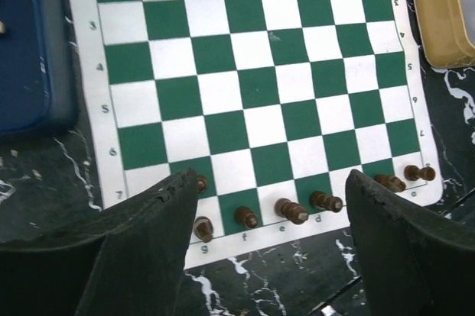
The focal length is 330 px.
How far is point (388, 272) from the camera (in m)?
0.091
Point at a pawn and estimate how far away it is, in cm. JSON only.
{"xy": [413, 172], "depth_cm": 34.4}
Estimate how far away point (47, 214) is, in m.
0.262
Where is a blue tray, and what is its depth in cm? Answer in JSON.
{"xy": [17, 91], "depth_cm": 26.1}
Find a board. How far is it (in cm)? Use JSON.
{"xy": [251, 71], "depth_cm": 31.4}
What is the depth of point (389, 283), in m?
0.090
